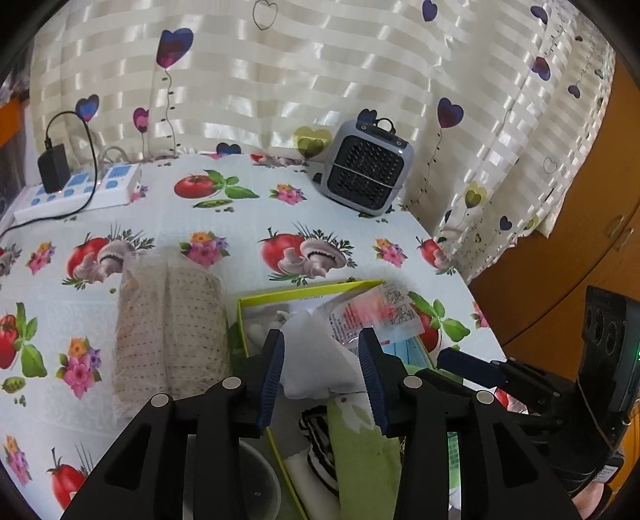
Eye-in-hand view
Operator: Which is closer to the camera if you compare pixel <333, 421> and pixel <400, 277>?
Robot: pixel <333, 421>
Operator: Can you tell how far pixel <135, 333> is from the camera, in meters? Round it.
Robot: 0.11 m
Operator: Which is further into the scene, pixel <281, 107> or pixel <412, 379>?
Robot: pixel <281, 107>
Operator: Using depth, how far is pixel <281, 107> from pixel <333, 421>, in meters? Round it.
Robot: 0.43 m
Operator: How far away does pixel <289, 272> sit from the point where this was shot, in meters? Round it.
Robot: 0.26 m
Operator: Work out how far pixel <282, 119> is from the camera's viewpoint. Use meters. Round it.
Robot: 0.36 m
